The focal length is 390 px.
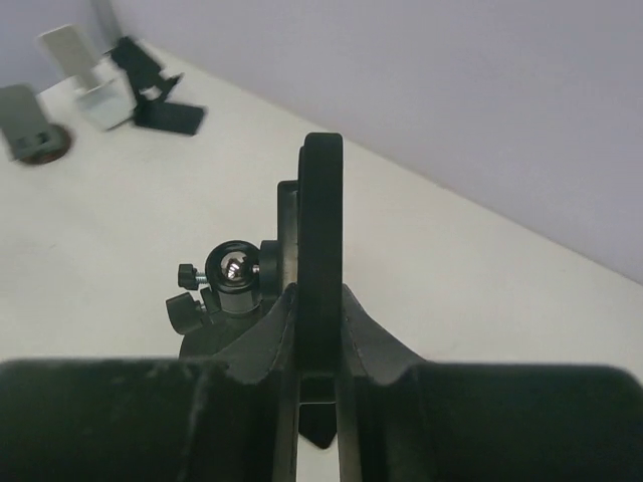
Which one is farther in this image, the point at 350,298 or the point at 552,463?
the point at 350,298

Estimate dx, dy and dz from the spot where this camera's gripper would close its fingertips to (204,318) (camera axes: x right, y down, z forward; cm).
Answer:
(-5.6, 1.8, 4.0)

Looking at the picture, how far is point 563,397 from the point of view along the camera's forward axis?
0.03 meters

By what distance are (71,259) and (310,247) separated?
532mm

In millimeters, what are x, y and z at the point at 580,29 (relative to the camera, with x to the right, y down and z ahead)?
(270, -227, 407)

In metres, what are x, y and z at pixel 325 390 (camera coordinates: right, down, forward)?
(0.001, 0.042, 0.114)

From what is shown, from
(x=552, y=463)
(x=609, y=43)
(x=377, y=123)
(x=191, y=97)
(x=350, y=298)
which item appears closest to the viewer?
(x=552, y=463)

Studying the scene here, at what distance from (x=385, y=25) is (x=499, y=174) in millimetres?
265

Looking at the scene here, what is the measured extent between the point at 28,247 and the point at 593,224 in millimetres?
785

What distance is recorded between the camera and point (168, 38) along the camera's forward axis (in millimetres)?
765

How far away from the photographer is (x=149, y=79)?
24.01 inches

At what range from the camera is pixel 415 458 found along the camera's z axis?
33mm

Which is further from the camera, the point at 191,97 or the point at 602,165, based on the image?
the point at 191,97

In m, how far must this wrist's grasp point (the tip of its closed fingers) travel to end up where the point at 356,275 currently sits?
0.40

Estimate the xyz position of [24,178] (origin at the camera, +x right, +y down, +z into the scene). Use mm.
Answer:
(-455, -104, 592)

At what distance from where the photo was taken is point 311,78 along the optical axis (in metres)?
0.64

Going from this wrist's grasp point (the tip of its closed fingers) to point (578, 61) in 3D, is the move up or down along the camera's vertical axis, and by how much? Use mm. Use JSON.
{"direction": "up", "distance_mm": 221}

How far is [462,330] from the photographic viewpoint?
50.9 centimetres

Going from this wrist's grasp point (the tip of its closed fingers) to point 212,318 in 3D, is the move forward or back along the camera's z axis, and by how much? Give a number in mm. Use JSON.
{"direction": "forward", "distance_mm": 38}

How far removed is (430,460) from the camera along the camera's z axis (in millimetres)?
30

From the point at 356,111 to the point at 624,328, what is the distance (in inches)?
19.74

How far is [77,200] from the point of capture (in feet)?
1.89

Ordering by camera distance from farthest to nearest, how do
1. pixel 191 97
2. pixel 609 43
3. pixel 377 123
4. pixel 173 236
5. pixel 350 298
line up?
pixel 191 97
pixel 377 123
pixel 173 236
pixel 609 43
pixel 350 298

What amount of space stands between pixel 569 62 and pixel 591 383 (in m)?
0.52

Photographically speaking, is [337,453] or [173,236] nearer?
[337,453]

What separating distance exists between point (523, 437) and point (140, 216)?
0.61 meters

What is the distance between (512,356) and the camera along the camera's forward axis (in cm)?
49.4
